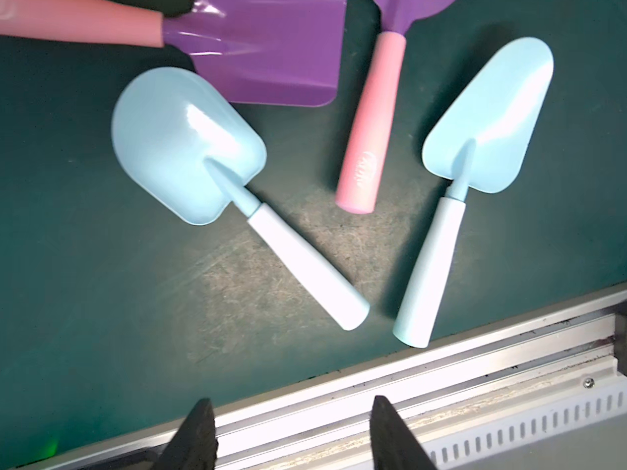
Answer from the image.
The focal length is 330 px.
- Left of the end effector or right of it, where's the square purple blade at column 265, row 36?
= left
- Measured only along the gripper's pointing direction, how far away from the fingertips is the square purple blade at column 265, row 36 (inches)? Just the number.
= 6.0
